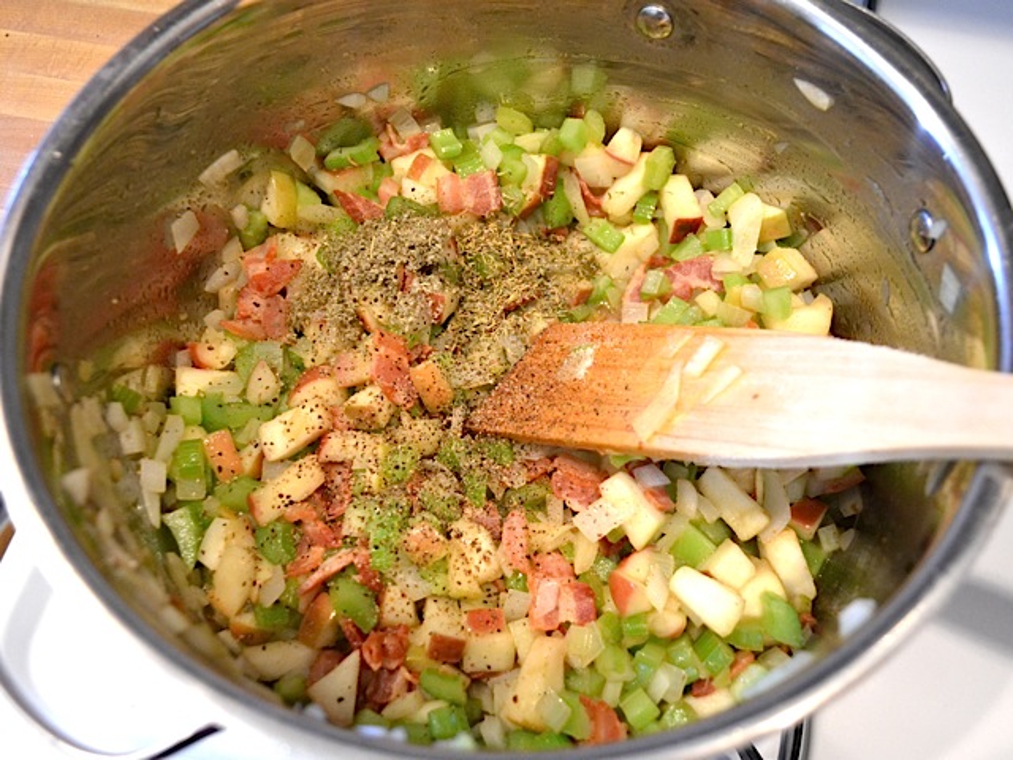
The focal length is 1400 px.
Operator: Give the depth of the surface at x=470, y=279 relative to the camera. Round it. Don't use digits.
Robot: forty-one centimetres
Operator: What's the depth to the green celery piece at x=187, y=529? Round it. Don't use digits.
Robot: thirty-eight centimetres
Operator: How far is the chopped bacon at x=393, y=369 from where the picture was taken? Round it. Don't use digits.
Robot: forty centimetres
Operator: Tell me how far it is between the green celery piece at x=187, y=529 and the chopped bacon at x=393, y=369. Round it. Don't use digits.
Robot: seven centimetres
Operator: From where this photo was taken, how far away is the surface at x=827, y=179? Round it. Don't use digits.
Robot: thirty-nine centimetres
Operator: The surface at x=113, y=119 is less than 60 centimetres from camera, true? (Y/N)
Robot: Y
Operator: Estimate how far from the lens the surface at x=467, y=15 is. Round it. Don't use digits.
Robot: forty centimetres
